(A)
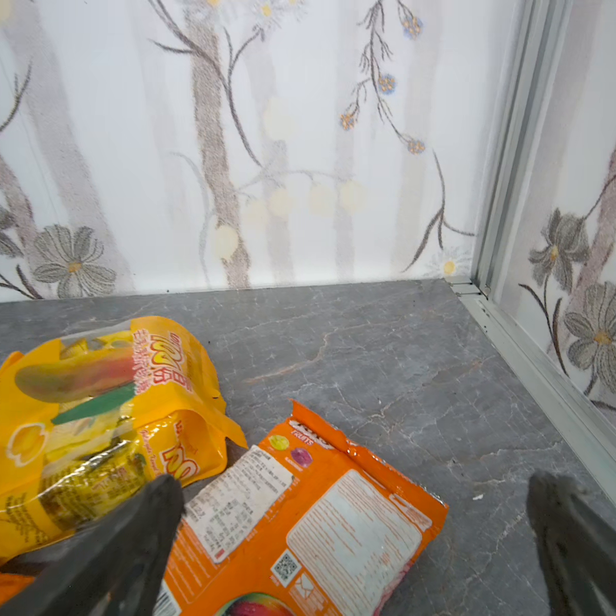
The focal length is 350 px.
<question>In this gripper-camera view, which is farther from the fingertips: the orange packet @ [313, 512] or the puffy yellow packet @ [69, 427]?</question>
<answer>puffy yellow packet</answer>
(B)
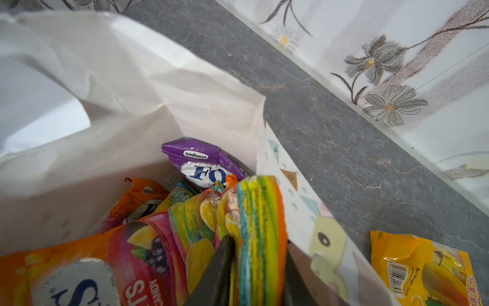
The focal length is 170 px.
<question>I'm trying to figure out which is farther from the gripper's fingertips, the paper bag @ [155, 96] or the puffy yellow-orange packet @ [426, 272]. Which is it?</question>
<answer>puffy yellow-orange packet</answer>
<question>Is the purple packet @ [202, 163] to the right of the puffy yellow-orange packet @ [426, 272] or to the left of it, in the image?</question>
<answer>left</answer>
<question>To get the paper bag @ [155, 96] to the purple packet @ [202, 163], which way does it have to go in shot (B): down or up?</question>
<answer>down</answer>
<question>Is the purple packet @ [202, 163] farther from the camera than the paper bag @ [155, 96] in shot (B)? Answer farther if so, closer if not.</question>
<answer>farther</answer>
